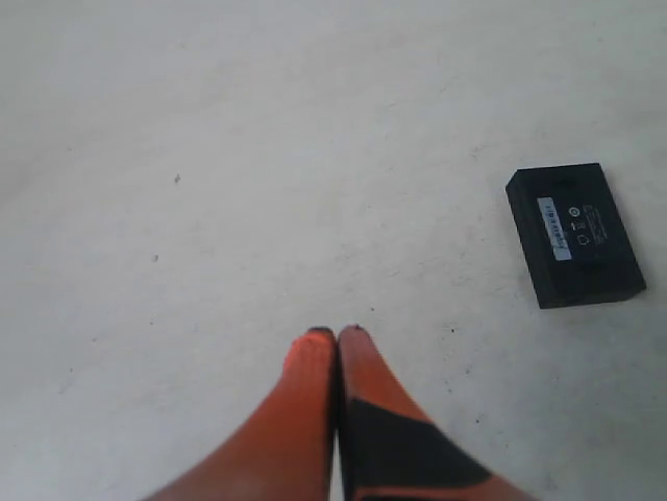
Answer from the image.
Q1. Edge to edge, how wide is the black network box? A rough figure will do.
A1. around 6 cm

Q2. For this image, determine the depth of the black network box. A rough figure will do.
A2. around 29 cm

Q3. Compute the real length of the black network box. A rough figure will do.
A3. around 8 cm

